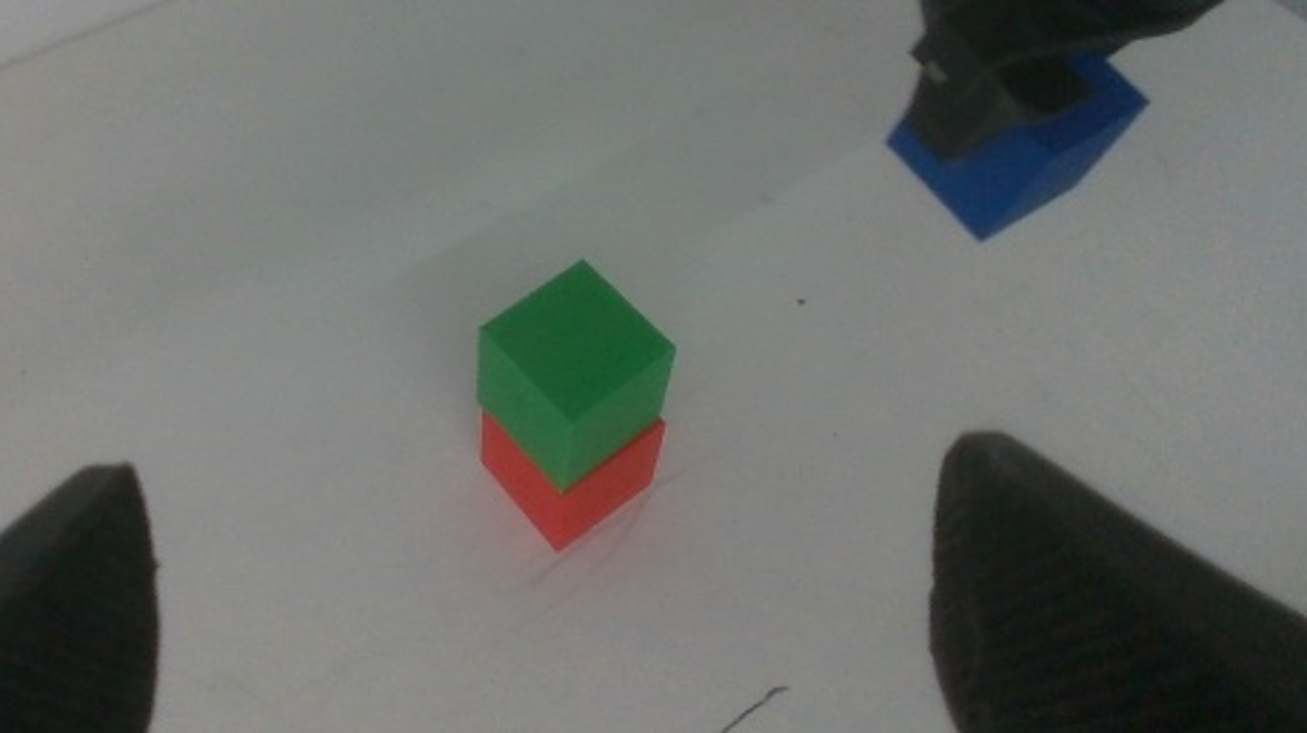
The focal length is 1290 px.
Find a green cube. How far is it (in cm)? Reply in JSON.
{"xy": [575, 363], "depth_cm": 44.5}
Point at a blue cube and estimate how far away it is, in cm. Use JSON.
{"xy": [991, 186], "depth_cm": 41.2}
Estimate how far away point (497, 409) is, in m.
0.48
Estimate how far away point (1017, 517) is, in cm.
10.0
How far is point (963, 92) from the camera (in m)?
0.37
